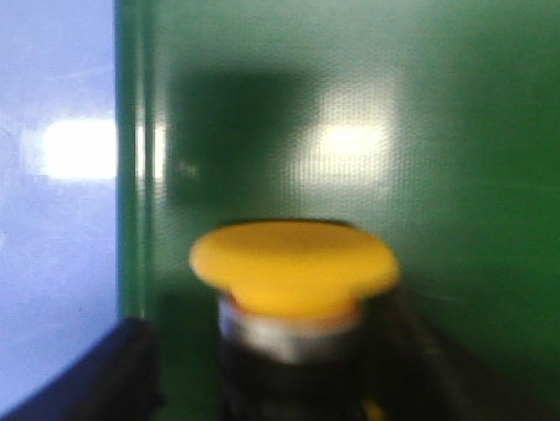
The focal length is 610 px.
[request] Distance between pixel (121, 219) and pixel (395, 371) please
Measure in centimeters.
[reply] 7
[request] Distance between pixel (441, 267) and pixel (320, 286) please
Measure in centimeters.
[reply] 5
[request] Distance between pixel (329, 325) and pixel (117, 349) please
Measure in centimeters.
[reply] 4
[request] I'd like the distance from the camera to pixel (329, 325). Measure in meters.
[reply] 0.11
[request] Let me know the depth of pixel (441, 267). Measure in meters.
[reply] 0.14
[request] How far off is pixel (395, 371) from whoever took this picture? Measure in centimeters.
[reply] 12
